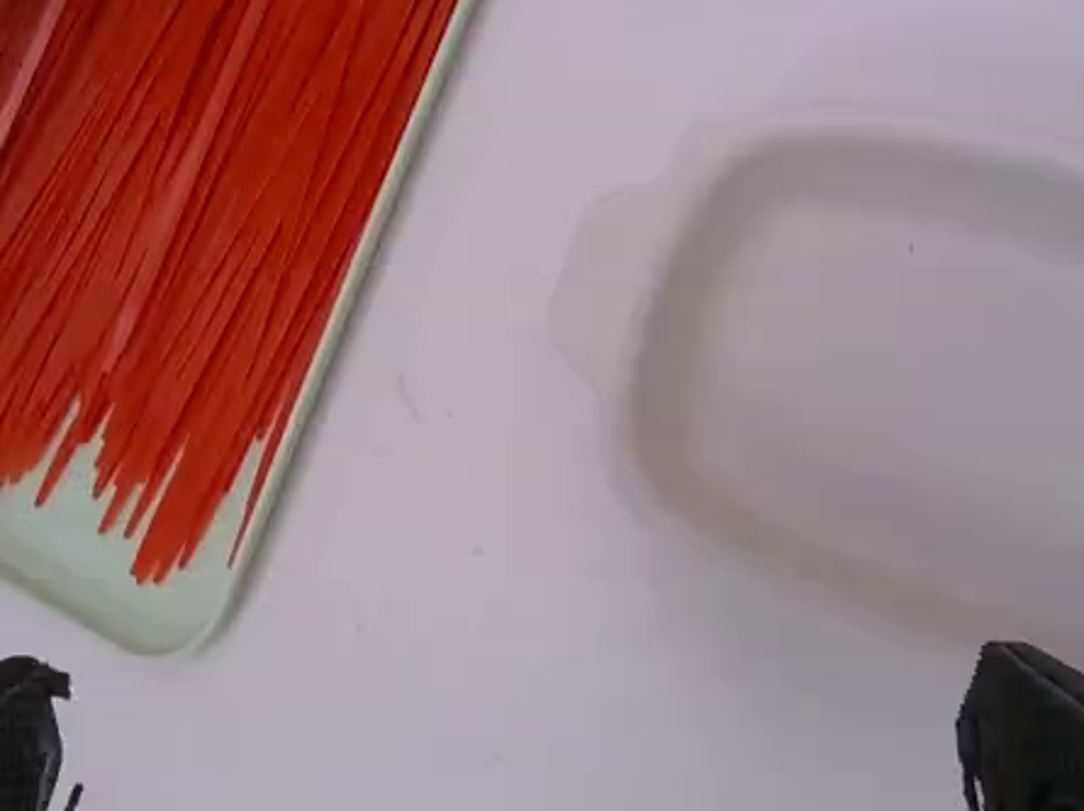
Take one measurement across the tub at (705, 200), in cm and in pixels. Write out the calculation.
Real size ≈ 13.9 cm
Edge pixels: (921, 622), (1045, 164)
Apparent size = √((1045 − 921)² + (622 − 164)²) = 474 px
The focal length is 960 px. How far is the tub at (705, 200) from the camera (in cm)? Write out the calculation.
Distance from the camera = focal length × real size / apparent size = 960 × 13.9 / 474 = 28.2 cm
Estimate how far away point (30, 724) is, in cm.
9.0
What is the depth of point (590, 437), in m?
0.325
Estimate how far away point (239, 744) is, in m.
0.345
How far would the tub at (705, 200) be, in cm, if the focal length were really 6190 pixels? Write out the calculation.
Distance from the camera = focal length × real size / apparent size = 6190 × 13.9 / 474 = 181.5 cm
